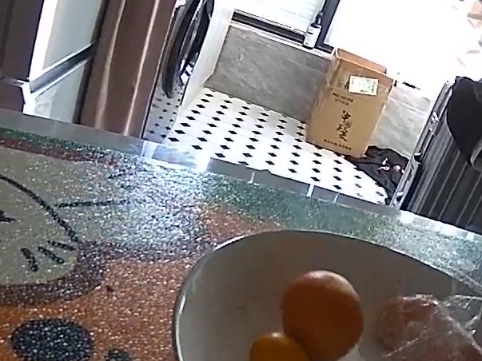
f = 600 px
<question>narrower than 2 cm, the fruit at pixel 323,316? Yes or no?</question>
<answer>no</answer>
<question>Distance from the white bowl at pixel 230,295 to the fruit at pixel 323,316? A rough figure will do.</question>
<answer>Roughly 4 cm in a straight line.</answer>
<question>distance from camera to the white bowl? A rough figure will do.</question>
<answer>27 cm or so.</answer>
